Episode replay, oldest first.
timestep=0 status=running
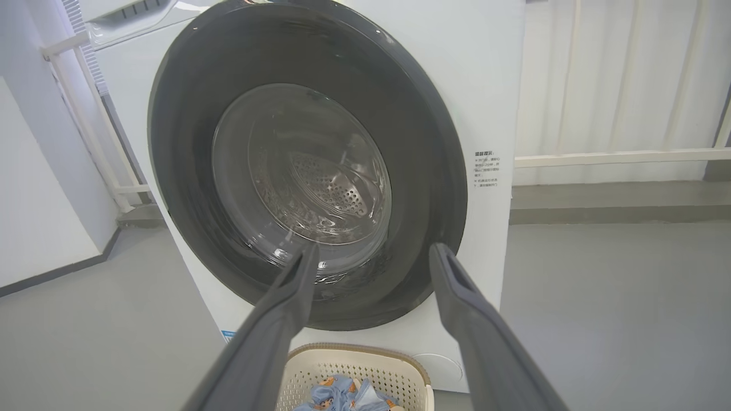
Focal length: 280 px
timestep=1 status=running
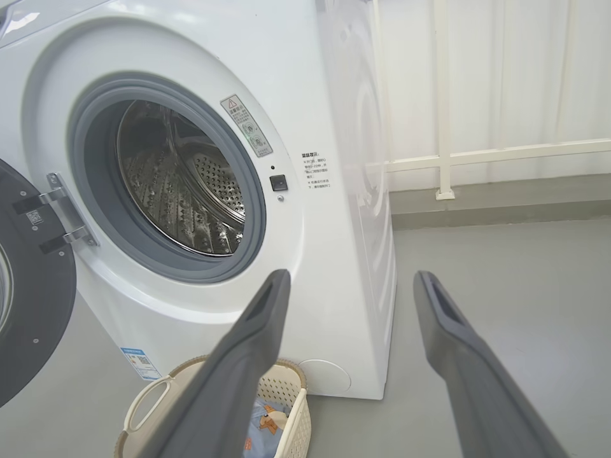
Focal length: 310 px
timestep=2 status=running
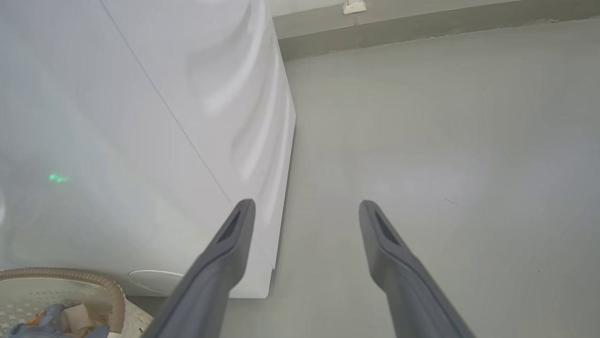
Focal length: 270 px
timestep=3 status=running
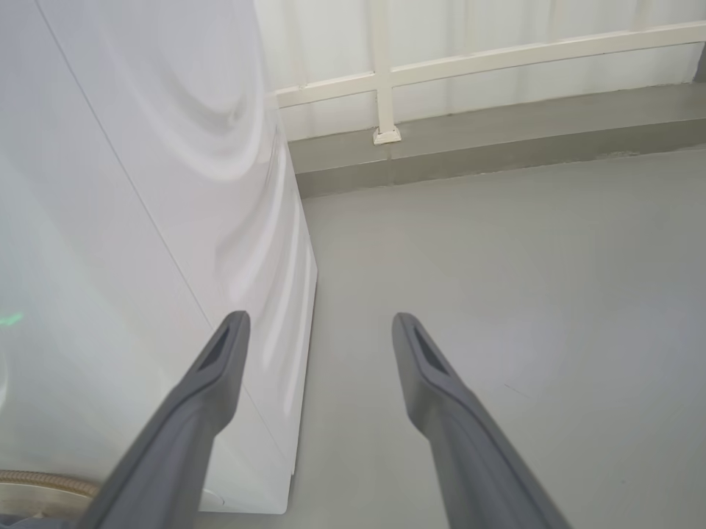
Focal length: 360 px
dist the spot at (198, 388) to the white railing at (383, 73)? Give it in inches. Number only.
36.1
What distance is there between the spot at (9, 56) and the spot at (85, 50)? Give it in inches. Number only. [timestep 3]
1.6
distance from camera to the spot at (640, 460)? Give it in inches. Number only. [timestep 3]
15.9
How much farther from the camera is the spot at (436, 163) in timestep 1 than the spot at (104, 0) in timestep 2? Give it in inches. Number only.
38.6
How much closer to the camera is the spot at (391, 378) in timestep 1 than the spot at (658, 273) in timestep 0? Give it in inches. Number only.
5.7
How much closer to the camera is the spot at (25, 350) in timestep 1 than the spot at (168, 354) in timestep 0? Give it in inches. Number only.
8.3
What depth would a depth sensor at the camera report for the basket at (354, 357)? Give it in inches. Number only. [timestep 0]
20.9
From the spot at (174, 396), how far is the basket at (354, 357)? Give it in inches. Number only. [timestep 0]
17.5
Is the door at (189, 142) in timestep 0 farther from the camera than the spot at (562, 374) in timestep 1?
No
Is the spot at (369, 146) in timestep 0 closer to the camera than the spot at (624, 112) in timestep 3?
Yes
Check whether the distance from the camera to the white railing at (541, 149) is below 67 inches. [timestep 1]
Yes
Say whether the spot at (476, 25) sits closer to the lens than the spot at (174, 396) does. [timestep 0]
Yes
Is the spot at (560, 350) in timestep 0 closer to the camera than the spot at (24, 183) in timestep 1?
No
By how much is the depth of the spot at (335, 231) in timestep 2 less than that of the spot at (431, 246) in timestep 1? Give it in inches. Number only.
24.0
